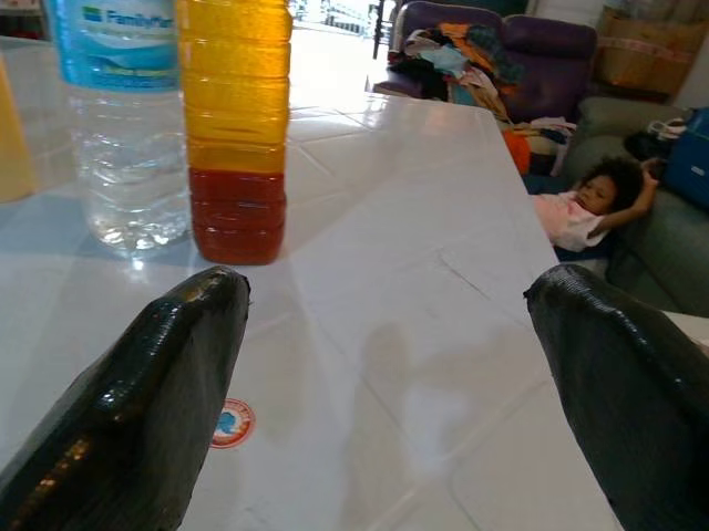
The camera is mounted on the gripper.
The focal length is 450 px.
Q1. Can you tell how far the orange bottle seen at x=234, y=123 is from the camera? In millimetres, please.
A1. The orange bottle seen at x=234, y=123 sits about 232 millimetres away.

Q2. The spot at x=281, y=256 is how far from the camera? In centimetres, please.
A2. The camera is 30 centimetres from the spot at x=281, y=256.

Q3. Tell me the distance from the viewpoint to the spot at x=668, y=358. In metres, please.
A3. That's 0.06 metres.

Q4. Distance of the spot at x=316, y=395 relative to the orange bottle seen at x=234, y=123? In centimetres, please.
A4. ~14 centimetres

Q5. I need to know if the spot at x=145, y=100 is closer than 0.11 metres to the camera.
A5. nope

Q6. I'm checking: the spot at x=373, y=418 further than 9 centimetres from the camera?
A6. yep

